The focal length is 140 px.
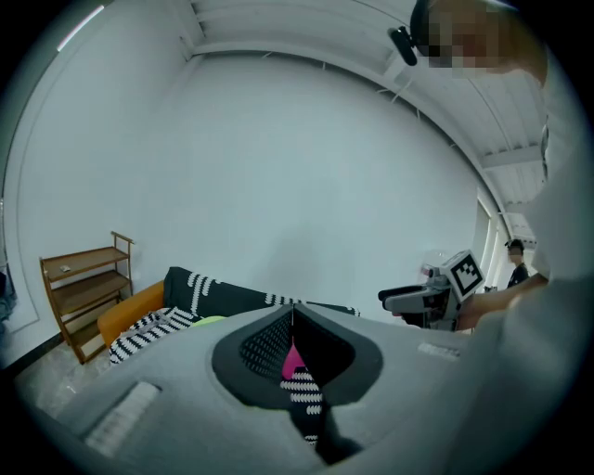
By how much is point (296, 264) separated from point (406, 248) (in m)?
1.019

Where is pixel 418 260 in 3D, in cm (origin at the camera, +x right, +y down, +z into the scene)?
(123.4, 25.1, 112.0)

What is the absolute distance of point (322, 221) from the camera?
1006mm

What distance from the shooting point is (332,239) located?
102.3cm

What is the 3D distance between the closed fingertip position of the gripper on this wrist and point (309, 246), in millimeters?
910

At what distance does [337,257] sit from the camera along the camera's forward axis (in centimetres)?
103.7

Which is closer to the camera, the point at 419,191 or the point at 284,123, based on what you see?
the point at 284,123

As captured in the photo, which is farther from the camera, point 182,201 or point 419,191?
point 419,191

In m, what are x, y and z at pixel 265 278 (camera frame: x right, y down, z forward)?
(-0.204, 0.324, 1.003)

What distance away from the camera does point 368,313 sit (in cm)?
110.0

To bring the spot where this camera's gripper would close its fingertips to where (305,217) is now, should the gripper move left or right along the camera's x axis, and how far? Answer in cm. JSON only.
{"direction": "right", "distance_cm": 7.9}

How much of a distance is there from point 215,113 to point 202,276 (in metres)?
1.323

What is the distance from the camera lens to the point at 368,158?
99.1 cm

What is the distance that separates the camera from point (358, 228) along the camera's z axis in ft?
3.391

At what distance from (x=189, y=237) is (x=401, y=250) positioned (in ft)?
5.817

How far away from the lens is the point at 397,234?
107.1 cm

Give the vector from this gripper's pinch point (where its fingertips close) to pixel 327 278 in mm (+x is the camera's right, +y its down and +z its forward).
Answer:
(251, 285, 933)

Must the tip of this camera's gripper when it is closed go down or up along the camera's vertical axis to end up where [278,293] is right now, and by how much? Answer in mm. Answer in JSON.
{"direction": "down", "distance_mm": 393}

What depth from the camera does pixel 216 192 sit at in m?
0.924

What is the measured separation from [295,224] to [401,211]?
94.6 cm

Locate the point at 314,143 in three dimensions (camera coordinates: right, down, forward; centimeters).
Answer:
(15.6, -69.5, 94.9)

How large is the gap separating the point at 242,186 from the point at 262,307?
884mm

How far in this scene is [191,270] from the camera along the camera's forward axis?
95.0cm

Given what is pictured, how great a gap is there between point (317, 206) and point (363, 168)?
50.2cm
